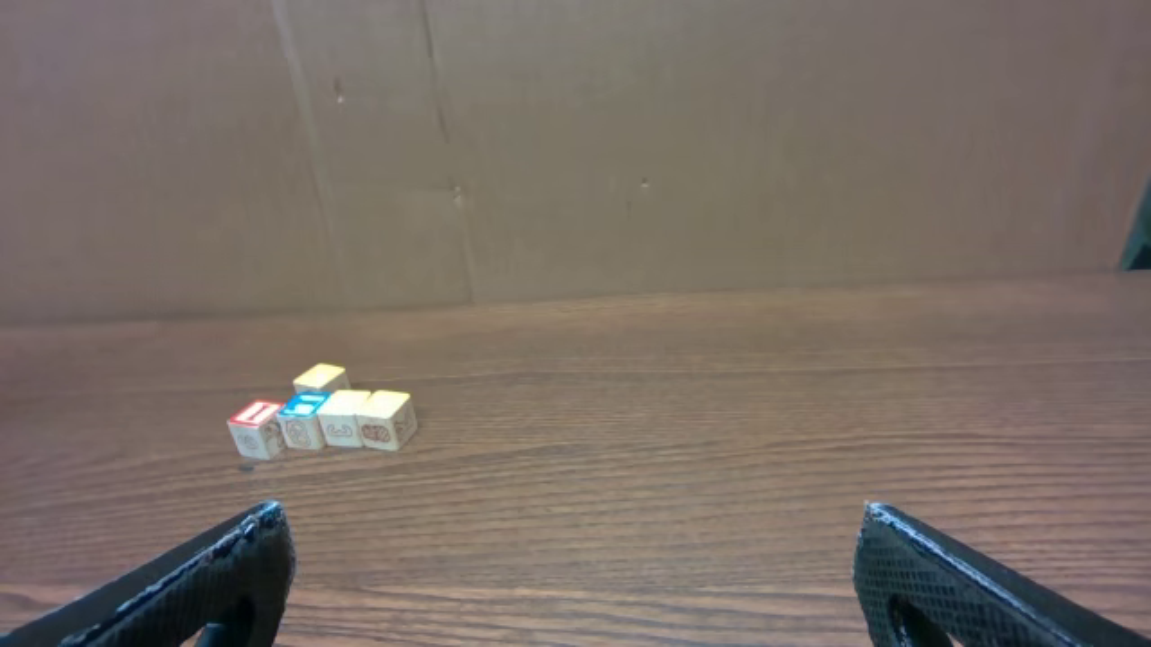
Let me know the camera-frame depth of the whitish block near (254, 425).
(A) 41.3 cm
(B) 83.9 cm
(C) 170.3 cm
A
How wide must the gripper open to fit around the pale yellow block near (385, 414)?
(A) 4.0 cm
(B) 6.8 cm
A
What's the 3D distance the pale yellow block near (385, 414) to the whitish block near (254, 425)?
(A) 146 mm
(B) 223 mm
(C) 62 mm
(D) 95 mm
D
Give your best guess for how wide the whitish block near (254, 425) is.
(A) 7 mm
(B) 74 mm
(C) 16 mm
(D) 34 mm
D
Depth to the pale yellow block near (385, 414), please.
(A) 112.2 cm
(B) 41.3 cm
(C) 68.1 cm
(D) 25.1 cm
B
